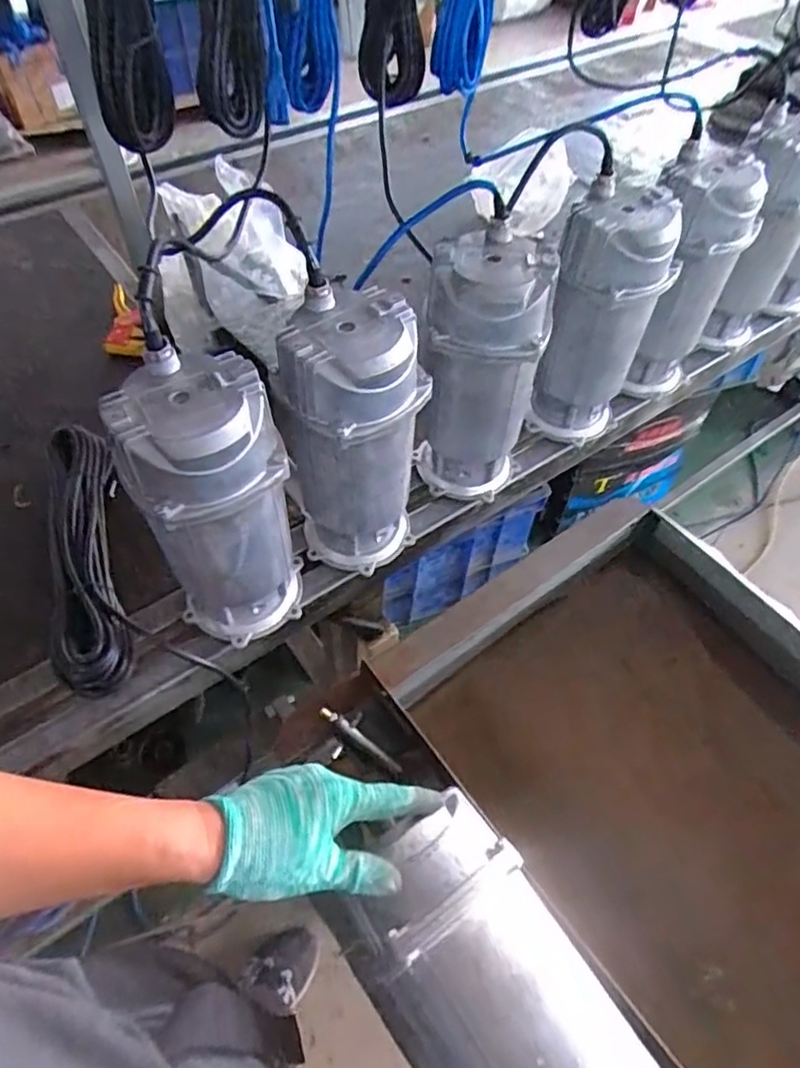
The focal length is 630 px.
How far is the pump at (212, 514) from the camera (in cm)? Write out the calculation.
Opposite edges: (166, 344), (264, 636)
True span ≈ 29.0 cm
Apparent span = √((264 - 166)² + (636 - 344)²) = 308 px
Depth = focal length × true span / apparent span = 630 × 29.0 / 308 = 59.3 cm
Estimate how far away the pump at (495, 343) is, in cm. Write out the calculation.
Opposite edges: (501, 221), (465, 500)
True span ≈ 32.2 cm
Apparent span = √((501 - 465)² + (500 - 221)²) = 281 px
Depth = focal length × true span / apparent span = 630 × 32.2 / 281 = 72.2 cm
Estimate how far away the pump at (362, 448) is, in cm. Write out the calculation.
Opposite edges: (371, 286), (336, 569)
True span ≈ 29.2 cm
Apparent span = √((371 - 336)² + (569 - 286)²) = 285 px
Depth = focal length × true span / apparent span = 630 × 29.2 / 285 = 64.5 cm
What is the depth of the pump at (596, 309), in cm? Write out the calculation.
Opposite edges: (633, 187), (582, 443)
True span ≈ 32.6 cm
Apparent span = √((633 - 582)² + (443 - 187)²) = 261 px
Depth = focal length × true span / apparent span = 630 × 32.6 / 261 = 78.7 cm
